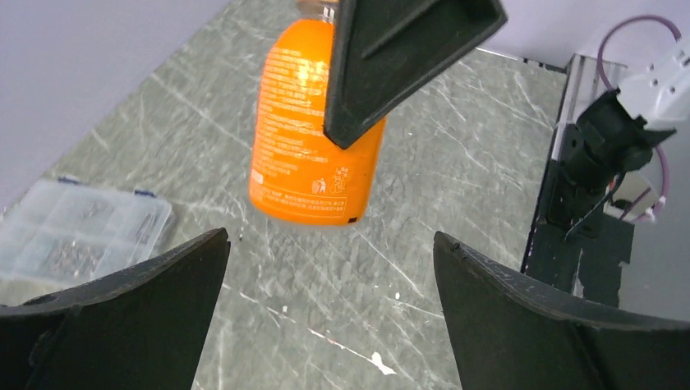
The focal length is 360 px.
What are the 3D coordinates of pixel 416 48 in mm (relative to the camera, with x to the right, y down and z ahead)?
(29, -58, 141)

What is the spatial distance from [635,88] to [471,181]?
219 mm

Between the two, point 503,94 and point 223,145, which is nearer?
point 223,145

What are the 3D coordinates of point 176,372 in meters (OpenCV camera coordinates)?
(-0.051, 0.053, 0.105)

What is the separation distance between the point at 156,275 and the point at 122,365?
0.022 meters

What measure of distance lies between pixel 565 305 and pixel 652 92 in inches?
17.22

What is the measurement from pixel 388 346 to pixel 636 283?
33.1 centimetres

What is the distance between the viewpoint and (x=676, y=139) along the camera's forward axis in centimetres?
57.0

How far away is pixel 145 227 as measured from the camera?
468 millimetres

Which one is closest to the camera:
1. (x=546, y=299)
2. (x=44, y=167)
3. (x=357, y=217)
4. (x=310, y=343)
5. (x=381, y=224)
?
(x=546, y=299)

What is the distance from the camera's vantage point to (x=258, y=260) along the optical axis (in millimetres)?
475

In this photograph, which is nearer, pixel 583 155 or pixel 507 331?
pixel 507 331

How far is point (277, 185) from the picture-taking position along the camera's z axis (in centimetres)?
16.1

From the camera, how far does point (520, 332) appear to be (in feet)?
0.247

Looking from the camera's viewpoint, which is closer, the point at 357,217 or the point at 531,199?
the point at 357,217

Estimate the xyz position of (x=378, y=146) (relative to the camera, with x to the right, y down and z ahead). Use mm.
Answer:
(16, -23, 172)

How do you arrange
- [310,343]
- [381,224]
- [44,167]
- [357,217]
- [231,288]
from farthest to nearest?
[44,167] → [381,224] → [231,288] → [310,343] → [357,217]

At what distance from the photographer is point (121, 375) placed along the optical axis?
0.079 m

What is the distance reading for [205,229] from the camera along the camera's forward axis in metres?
0.499

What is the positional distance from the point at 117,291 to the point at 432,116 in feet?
1.908

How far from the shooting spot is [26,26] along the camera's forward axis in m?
0.472

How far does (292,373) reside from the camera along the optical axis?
1.330 feet

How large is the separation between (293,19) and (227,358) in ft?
2.148
